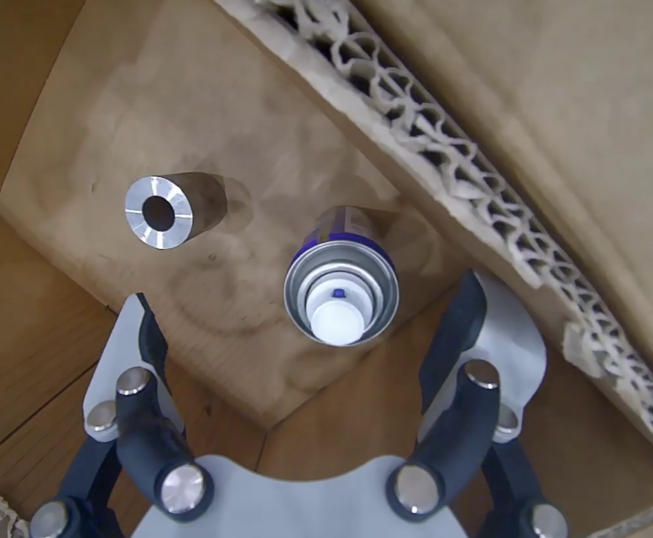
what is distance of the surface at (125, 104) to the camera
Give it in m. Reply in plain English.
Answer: The surface at (125, 104) has a depth from the camera of 0.187 meters.
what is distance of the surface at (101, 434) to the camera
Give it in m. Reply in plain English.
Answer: The surface at (101, 434) has a depth from the camera of 0.076 meters.
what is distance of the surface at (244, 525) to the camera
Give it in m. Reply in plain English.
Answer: The surface at (244, 525) has a depth from the camera of 0.059 meters.
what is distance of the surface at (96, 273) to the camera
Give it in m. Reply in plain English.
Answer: The surface at (96, 273) has a depth from the camera of 0.232 meters.
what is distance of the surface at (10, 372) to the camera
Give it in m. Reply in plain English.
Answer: The surface at (10, 372) has a depth from the camera of 0.170 meters.
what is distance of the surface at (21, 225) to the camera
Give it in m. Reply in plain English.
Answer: The surface at (21, 225) has a depth from the camera of 0.223 meters.
